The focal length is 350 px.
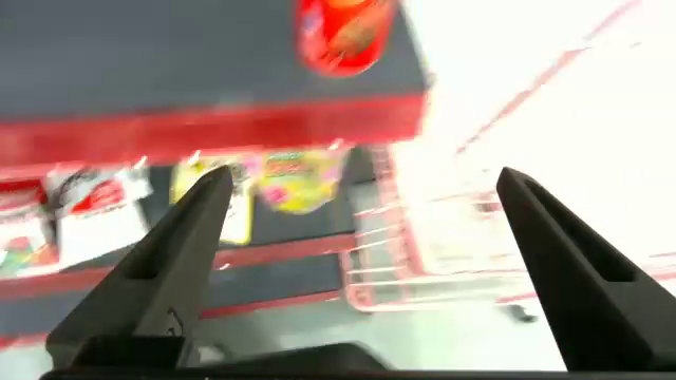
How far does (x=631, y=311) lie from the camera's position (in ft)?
0.23

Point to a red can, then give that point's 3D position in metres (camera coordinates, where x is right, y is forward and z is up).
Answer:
(343, 31), at (0.005, 0.231, 0.107)

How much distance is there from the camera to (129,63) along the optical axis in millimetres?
254

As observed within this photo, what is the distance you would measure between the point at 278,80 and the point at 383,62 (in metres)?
0.09

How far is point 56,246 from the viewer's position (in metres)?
0.60

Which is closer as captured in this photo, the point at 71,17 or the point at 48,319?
the point at 71,17

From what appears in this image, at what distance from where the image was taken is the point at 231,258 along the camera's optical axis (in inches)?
25.10

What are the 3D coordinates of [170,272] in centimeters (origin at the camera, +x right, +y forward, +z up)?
(-3.8, 7.9, -1.9)

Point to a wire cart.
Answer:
(454, 253)

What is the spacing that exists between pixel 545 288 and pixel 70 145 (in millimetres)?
299

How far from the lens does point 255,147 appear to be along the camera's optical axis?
276 mm

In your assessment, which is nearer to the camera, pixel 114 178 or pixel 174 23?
pixel 174 23

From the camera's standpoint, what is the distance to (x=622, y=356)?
2.68 inches

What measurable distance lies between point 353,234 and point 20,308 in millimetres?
634

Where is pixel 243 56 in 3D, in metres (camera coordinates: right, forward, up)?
(-0.072, 0.266, 0.104)

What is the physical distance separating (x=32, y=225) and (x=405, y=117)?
26.79 inches

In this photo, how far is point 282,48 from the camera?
0.896 feet

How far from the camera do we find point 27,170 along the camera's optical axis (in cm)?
25.3
